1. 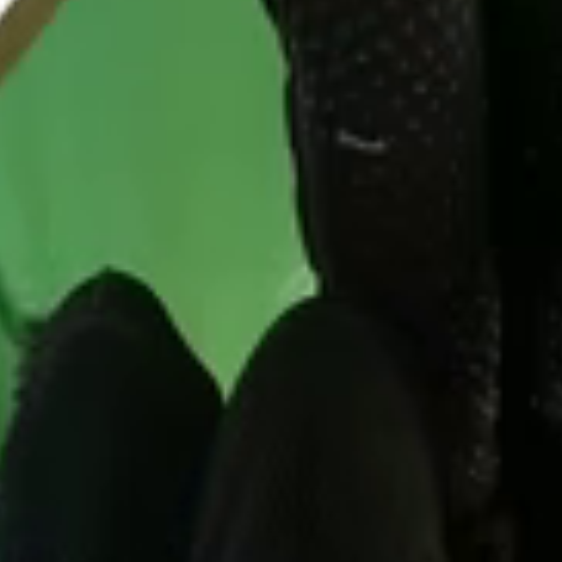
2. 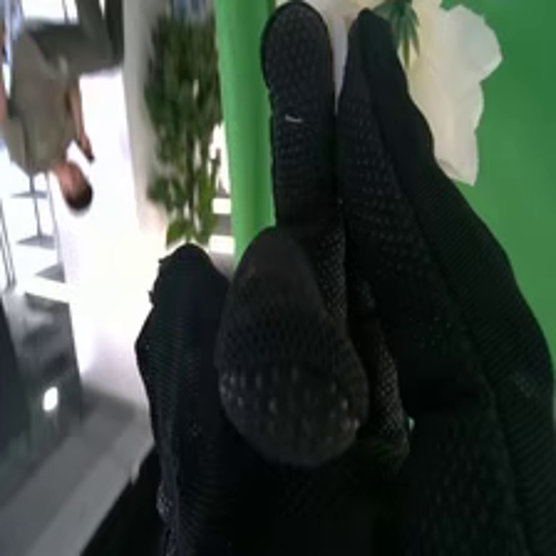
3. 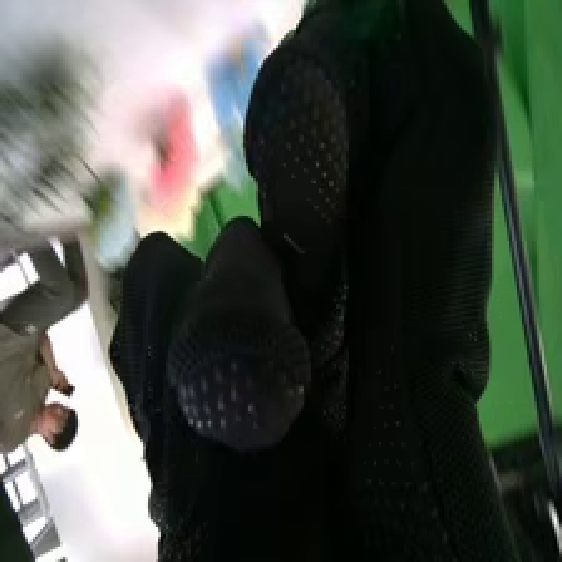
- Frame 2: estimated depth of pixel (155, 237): 8.8 feet
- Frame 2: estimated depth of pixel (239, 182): 4.0 feet
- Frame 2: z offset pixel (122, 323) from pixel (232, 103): 5.2 feet
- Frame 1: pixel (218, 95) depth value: 4.2 feet
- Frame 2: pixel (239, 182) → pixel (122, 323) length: 7.0 feet
